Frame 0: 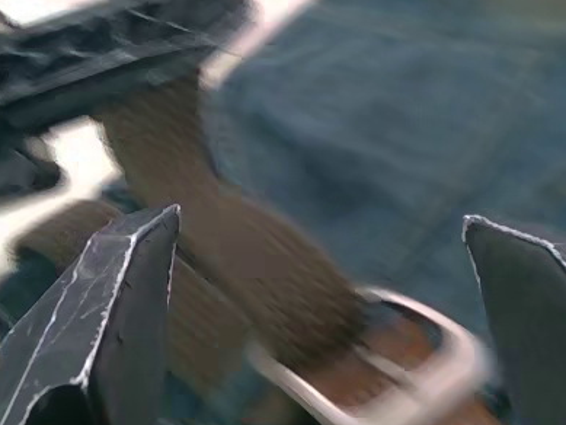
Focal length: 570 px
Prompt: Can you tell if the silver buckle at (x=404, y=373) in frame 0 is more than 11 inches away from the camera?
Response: No

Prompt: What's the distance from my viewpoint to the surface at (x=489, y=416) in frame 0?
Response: The surface at (x=489, y=416) in frame 0 sits about 6.3 inches away.

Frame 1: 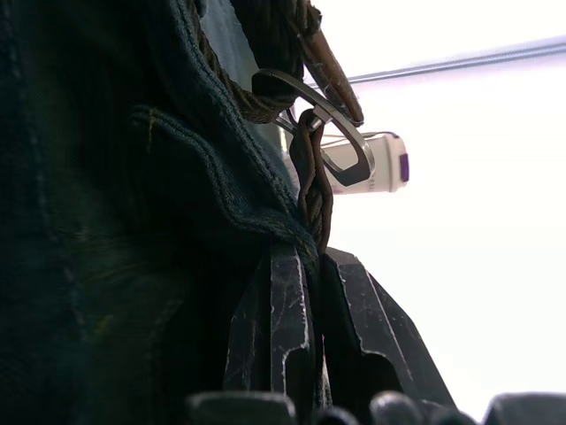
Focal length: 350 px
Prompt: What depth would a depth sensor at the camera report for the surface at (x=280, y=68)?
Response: I'd estimate 4.4 inches.

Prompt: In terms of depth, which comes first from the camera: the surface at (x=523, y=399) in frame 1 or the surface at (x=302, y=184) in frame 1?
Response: Pretty sure it's the surface at (x=523, y=399) in frame 1.

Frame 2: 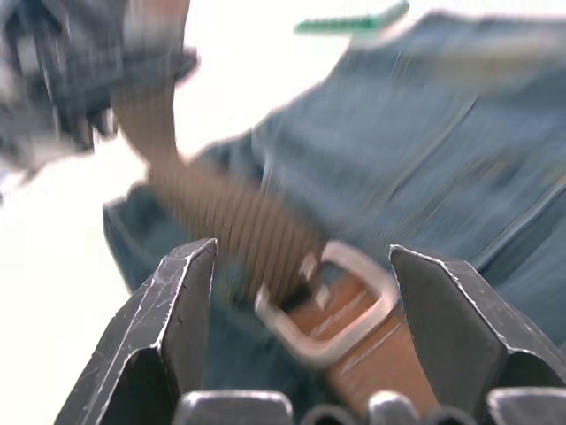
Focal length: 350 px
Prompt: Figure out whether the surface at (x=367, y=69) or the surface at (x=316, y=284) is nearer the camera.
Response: Closer: the surface at (x=316, y=284)

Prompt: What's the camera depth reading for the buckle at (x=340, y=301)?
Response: Maybe 5.6 inches.

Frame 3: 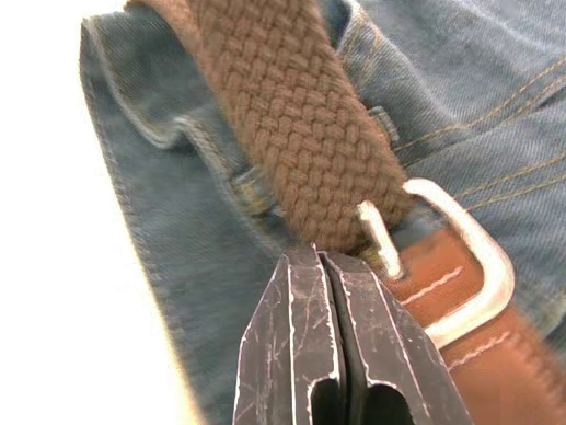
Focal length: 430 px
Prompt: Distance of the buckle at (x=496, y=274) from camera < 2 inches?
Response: No

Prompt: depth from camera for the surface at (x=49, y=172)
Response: I'd estimate 6.0 inches.

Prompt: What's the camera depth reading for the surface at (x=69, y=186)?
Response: It's 5.8 inches away.

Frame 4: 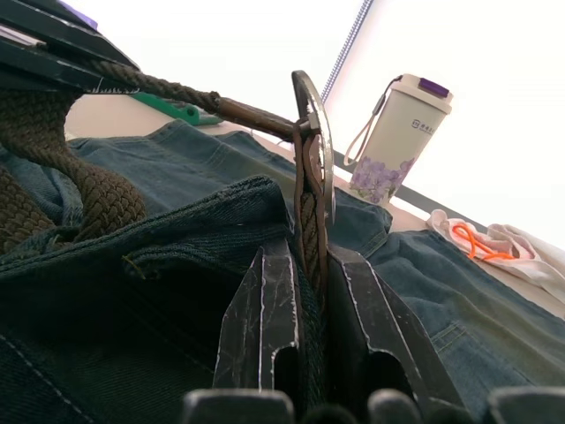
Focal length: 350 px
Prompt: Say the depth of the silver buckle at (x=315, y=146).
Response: I'd estimate 3.8 inches.

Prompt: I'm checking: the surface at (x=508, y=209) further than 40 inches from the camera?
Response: No

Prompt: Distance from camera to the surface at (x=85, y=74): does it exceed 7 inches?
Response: No

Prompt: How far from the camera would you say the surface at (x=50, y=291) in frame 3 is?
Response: It's roughly 5.0 inches from the lens.

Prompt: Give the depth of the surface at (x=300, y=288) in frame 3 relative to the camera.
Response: The camera is 2.9 inches from the surface at (x=300, y=288) in frame 3.

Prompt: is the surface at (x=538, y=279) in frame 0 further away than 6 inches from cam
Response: No

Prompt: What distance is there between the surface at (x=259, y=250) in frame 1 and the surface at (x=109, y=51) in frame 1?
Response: It's about 2.5 inches.

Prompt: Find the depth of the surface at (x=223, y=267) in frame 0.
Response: I'd say 6.7 inches.

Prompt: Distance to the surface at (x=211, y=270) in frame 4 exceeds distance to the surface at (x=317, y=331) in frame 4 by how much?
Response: Approximately 0.8 inches.

